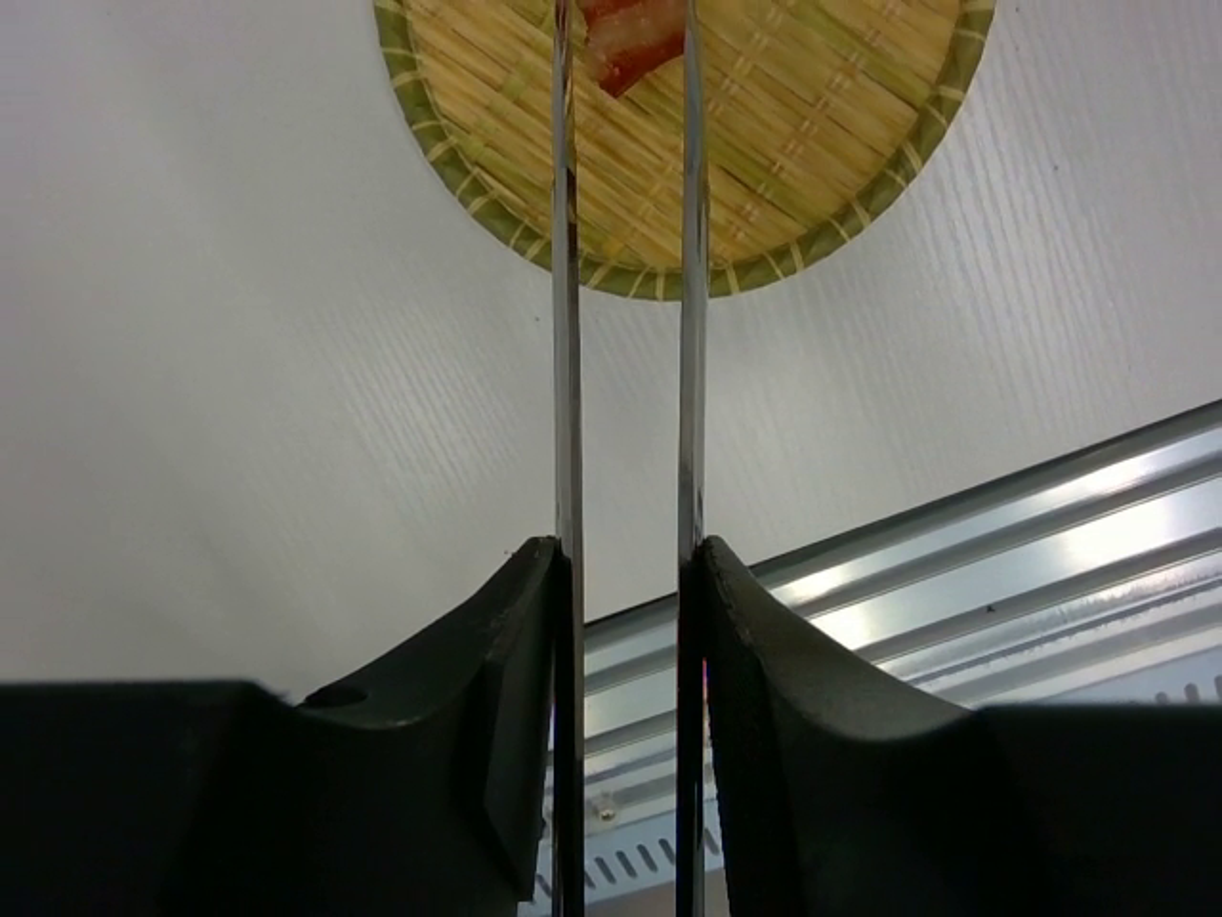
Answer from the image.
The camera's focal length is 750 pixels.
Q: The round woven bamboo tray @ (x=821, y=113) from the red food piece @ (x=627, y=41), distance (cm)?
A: ~6 cm
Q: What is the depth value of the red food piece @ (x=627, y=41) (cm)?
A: ~22 cm
